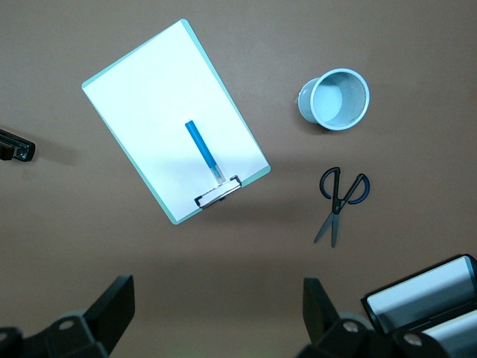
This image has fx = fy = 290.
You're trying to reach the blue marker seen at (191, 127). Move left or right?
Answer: left
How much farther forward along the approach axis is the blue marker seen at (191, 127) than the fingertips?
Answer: 0.371 m
